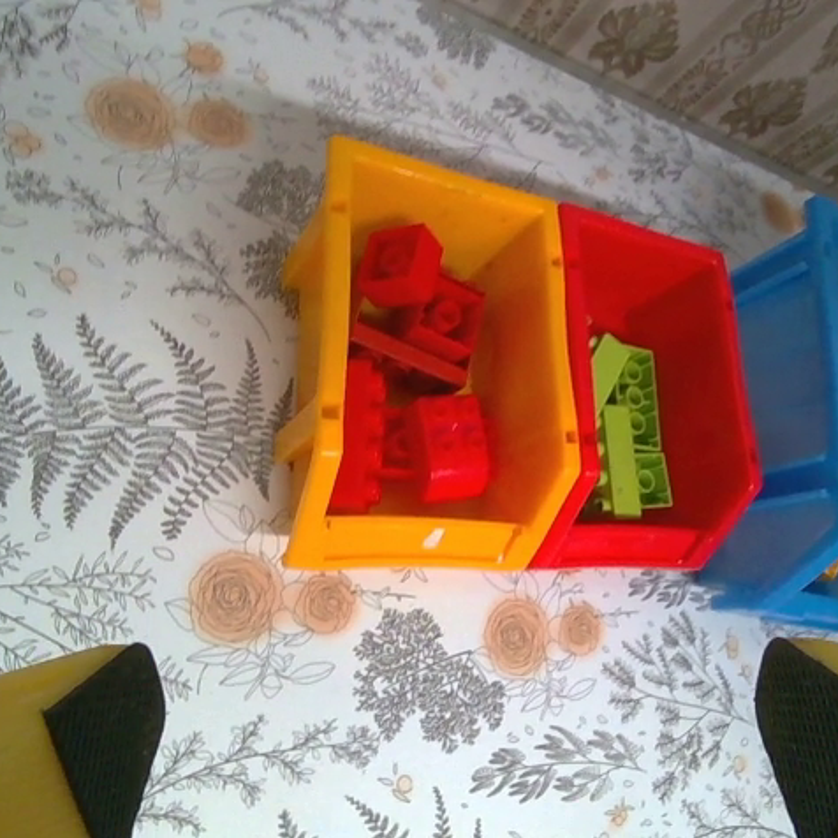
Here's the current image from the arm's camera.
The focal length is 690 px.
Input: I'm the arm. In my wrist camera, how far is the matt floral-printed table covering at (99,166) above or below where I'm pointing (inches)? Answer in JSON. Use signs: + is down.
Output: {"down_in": -1.6}
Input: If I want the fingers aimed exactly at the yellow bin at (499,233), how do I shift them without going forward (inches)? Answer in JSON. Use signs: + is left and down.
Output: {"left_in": -1.0, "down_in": -0.3}
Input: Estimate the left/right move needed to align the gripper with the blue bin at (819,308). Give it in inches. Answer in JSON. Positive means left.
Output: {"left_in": -8.1}
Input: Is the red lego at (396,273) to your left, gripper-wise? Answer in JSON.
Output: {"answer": true}
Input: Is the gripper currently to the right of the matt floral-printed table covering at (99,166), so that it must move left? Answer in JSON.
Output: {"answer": true}
